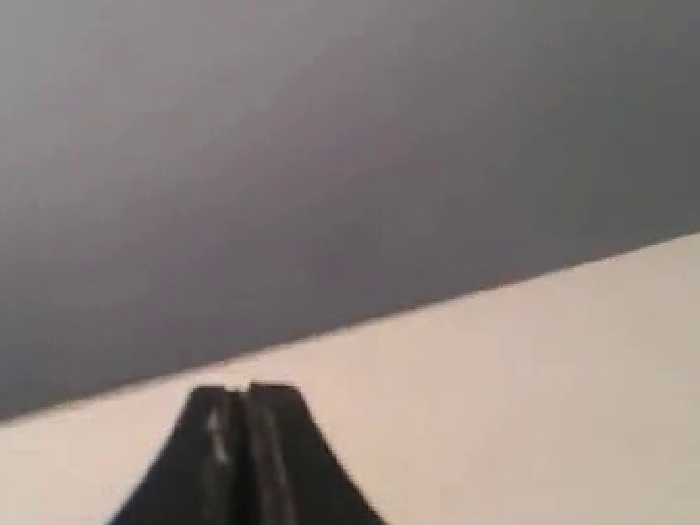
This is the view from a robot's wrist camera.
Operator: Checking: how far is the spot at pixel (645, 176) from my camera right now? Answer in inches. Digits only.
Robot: 39.7
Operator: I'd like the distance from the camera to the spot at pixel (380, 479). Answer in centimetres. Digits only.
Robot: 59.7
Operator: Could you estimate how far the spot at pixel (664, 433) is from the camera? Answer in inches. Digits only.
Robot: 22.1
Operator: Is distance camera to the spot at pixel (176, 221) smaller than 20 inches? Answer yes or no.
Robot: no
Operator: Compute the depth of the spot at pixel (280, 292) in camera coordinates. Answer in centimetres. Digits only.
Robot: 101.9
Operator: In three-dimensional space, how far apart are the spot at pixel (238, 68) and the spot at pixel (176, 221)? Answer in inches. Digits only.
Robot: 6.9
